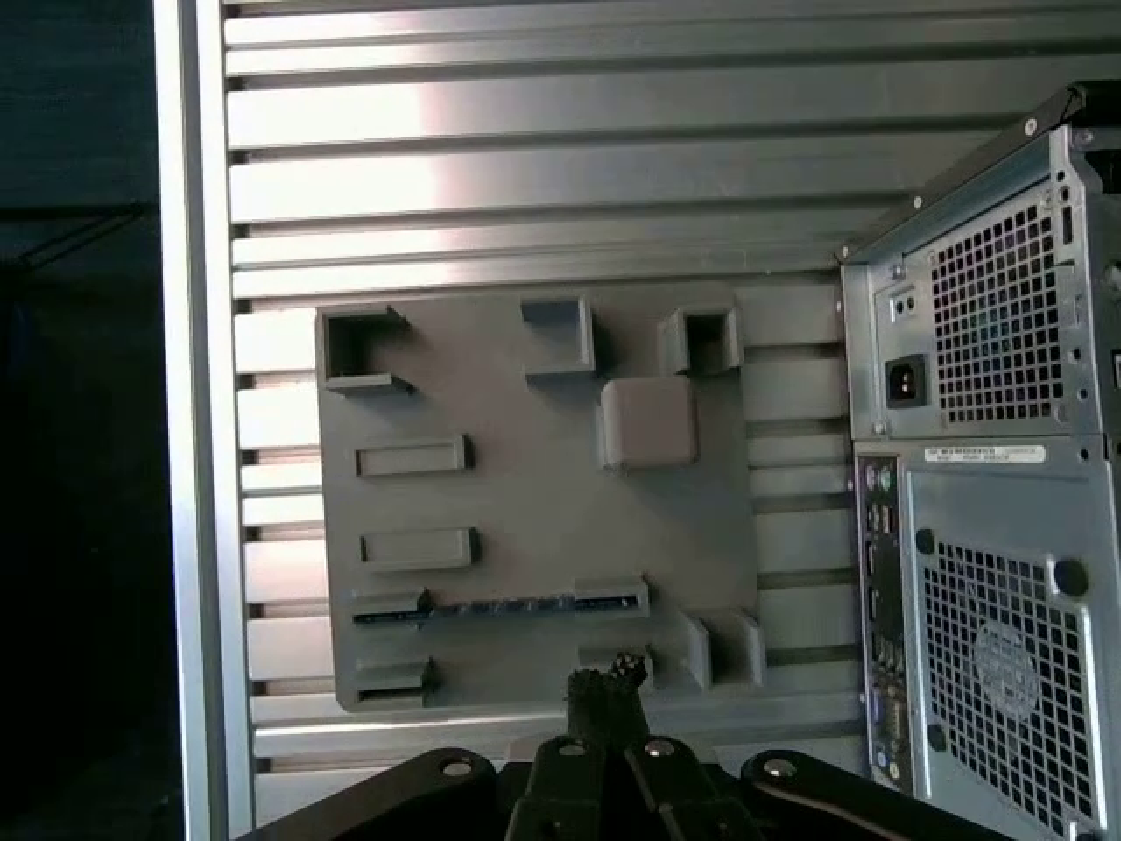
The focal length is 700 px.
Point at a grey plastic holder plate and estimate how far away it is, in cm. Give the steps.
Position in the image: (496, 559)
Opposite edges: (326, 506), (747, 482)
Apparent span = sqrt((747 - 326)^2 + (506 - 482)^2) = 422 px
Actual span: about 21.6 cm
Distance = focal length * actual span / apparent span = 700 * 21.6 / 422 = 35.8 cm
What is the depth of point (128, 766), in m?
1.163
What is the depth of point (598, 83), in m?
0.368
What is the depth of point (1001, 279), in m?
0.256
